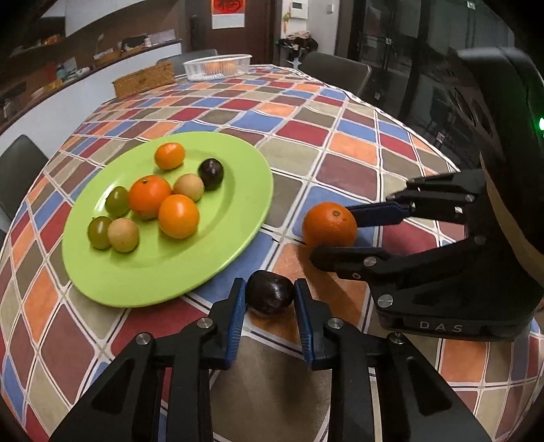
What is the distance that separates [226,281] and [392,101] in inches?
66.47

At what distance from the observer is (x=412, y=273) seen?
0.078 metres

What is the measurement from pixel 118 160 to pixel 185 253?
0.181 metres

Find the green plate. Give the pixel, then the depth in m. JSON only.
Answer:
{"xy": [163, 275], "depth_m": 0.121}

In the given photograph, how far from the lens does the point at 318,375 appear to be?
101mm

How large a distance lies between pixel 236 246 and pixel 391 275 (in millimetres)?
93

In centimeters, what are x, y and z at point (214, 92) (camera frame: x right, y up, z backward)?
(-14.0, 35.1, -43.2)

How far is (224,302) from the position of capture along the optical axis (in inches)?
3.83

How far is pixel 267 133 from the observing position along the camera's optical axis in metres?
0.272

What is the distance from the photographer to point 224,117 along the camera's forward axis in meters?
0.311

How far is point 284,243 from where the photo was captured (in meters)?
0.159

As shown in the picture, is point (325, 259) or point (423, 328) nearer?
point (423, 328)

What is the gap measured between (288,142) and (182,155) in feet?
0.443

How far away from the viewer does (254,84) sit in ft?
1.588

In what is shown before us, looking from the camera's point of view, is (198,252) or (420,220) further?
(420,220)

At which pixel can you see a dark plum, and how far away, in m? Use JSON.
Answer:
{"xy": [269, 295], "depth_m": 0.109}

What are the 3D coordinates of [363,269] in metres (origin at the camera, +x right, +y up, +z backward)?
(0.049, -0.020, -0.100)

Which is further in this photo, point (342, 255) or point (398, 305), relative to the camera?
point (342, 255)

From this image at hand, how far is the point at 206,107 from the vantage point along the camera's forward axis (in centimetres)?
35.5
